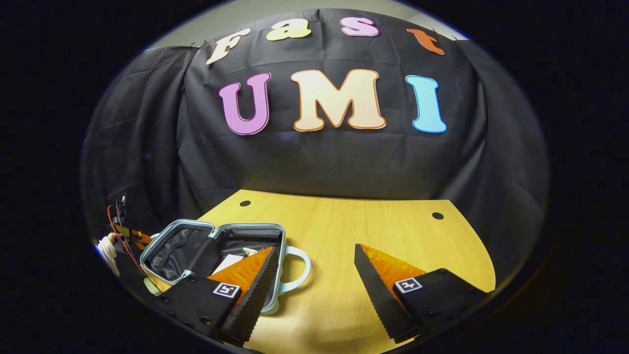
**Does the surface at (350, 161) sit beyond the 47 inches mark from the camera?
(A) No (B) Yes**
(A)

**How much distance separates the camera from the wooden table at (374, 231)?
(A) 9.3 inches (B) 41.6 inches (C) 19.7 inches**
(C)

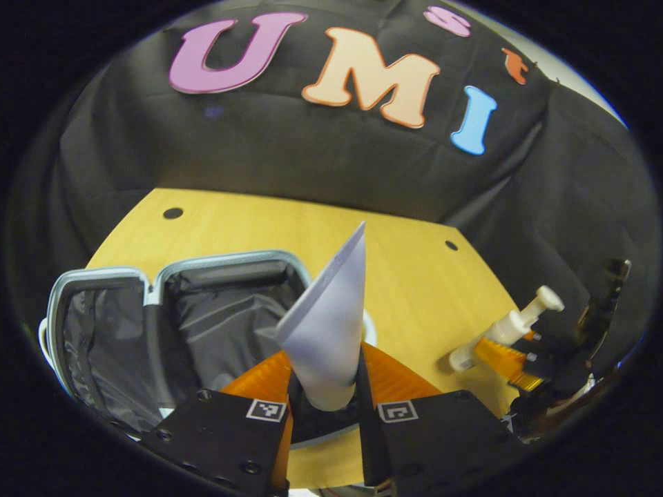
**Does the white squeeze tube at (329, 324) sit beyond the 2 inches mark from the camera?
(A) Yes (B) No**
(A)

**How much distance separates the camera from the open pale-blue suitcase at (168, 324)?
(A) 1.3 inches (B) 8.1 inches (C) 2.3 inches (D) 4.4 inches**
(B)

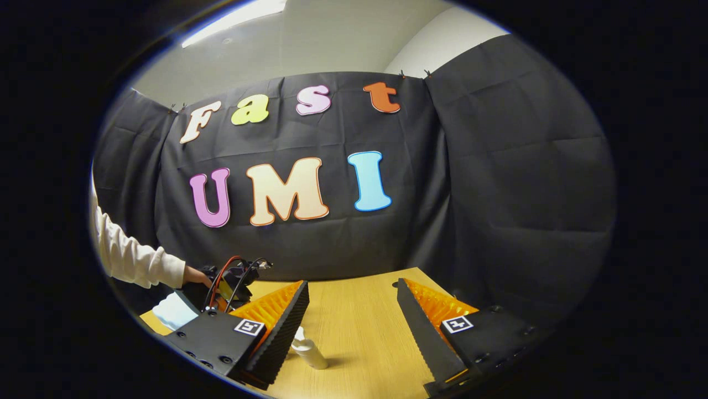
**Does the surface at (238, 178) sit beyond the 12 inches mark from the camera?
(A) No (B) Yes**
(B)

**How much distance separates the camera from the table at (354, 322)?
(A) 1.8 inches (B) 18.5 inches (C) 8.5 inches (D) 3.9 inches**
(B)

